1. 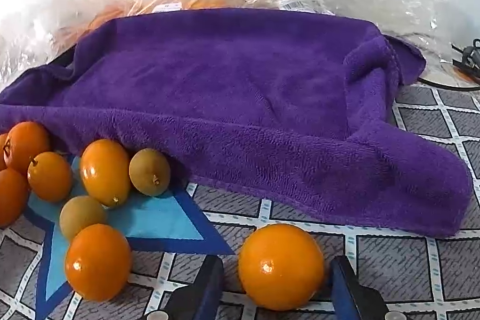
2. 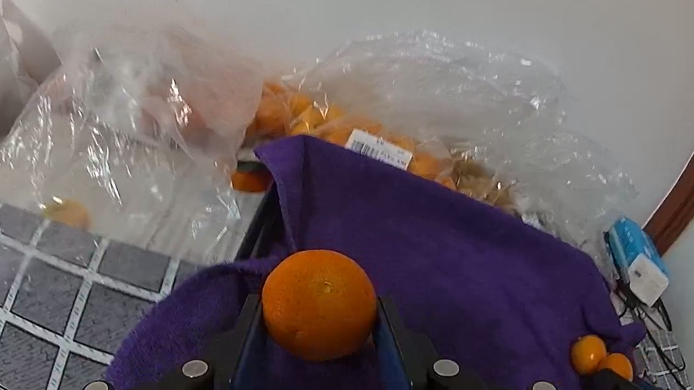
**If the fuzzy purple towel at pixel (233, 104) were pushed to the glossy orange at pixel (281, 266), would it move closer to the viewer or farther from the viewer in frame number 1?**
closer

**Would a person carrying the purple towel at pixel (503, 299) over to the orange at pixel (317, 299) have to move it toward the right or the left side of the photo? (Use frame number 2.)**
left

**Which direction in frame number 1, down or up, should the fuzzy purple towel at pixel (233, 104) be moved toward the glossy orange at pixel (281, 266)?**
down

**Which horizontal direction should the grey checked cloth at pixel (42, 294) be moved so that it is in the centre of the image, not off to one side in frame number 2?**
right

